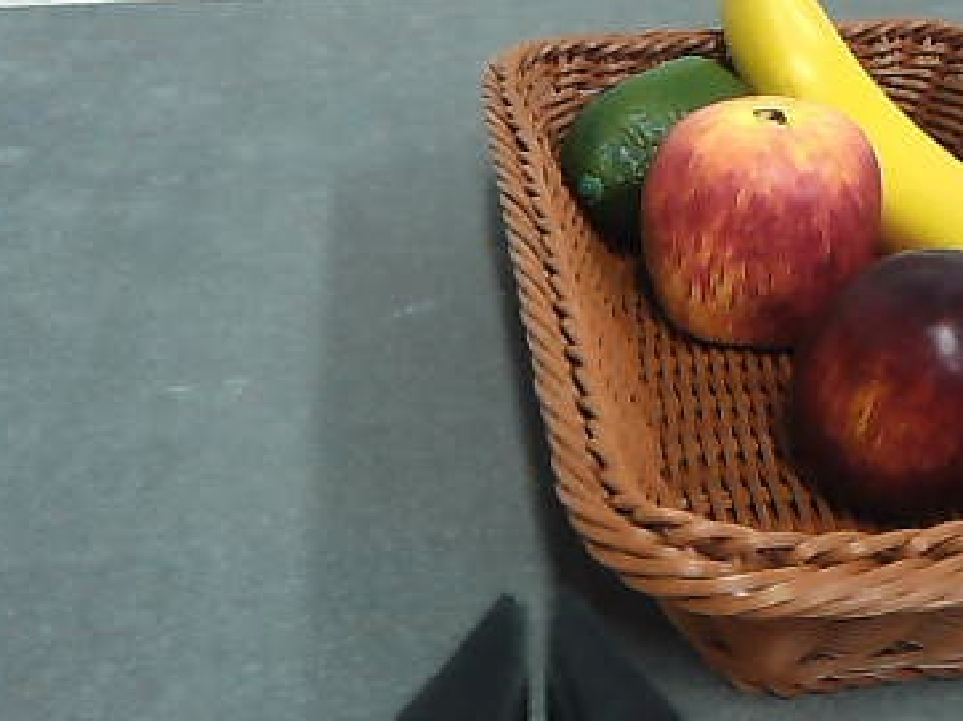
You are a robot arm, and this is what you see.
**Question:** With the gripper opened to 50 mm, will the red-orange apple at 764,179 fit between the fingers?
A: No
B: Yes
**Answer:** A

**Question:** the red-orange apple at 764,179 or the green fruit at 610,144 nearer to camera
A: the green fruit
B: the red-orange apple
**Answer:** B

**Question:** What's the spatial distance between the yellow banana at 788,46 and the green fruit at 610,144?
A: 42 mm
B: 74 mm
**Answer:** B

